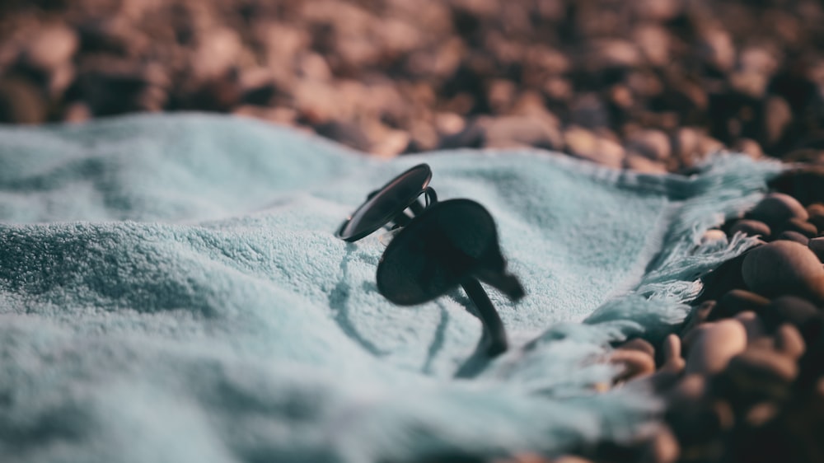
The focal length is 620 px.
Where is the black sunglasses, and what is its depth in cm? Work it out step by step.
Location: (436, 248)
Edges: (370, 194), (507, 343)
Span in pixels = sqrt((507 - 370)^2 + (343 - 194)^2) = 202 px
Actual span: about 8.8 cm
Distance = focal length * actual span / span in pixels = 620 * 8.8 / 202 = 27.0 cm
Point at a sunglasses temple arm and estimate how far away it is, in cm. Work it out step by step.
Location: (487, 316)
Edges: (470, 278), (502, 352)
Span in pixels = sqrt((502 - 470)^2 + (352 - 278)^2) = 81 px
Actual span: about 3.3 cm
Distance = focal length * actual span / span in pixels = 620 * 3.3 / 81 = 25.3 cm
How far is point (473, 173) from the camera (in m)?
0.40
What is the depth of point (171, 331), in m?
0.24
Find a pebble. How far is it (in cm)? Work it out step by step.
Location: (522, 133)
Edges: (484, 130), (562, 137)
Span in pixels = sqrt((562 - 484)^2 + (137 - 130)^2) = 78 px
Actual span: about 5.6 cm
Distance = focal length * actual span / span in pixels = 620 * 5.6 / 78 = 44.5 cm
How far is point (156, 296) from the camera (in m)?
0.26
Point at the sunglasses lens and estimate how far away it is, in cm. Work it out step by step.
Location: (438, 252)
Edges: (379, 290), (491, 219)
Span in pixels = sqrt((491 - 379)^2 + (290 - 219)^2) = 133 px
Actual span: about 5.8 cm
Distance = focal length * actual span / span in pixels = 620 * 5.8 / 133 = 27.0 cm
